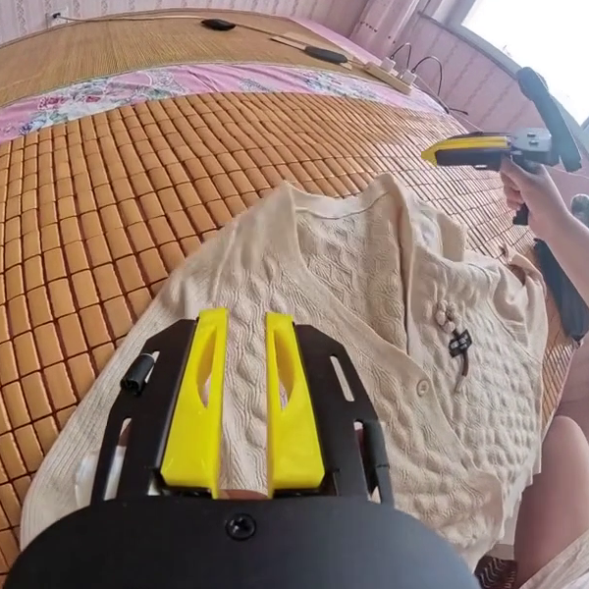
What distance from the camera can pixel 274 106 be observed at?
0.448 m

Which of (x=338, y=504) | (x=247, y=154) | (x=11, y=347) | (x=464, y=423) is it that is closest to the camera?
(x=338, y=504)

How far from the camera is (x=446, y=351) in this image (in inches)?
11.95

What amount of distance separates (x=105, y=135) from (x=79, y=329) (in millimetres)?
292

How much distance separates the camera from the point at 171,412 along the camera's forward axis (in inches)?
2.69

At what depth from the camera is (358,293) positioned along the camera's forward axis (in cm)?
30.3

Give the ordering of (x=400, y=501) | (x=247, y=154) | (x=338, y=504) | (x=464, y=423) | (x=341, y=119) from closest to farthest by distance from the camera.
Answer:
(x=338, y=504) < (x=400, y=501) < (x=464, y=423) < (x=247, y=154) < (x=341, y=119)

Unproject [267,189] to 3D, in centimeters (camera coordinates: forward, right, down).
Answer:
(33.0, -3.1, -13.0)

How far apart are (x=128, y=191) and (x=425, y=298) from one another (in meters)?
0.371

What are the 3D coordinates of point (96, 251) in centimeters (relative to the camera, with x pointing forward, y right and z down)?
(22.1, -18.8, -4.4)

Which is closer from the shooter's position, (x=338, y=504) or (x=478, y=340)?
(x=338, y=504)

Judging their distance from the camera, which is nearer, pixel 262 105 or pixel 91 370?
pixel 91 370

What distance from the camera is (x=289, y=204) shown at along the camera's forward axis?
0.306 metres

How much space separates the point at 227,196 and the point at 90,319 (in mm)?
199

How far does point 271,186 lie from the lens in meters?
0.337

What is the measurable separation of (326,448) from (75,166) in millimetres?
397

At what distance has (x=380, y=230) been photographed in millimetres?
343

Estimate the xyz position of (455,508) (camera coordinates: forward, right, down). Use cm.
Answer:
(21.6, 18.4, 22.2)

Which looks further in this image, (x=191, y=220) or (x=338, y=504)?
(x=191, y=220)

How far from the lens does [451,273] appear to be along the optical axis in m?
0.339

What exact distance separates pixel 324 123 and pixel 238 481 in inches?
21.85

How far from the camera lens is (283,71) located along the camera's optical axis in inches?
22.00

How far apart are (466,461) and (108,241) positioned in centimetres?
44.7
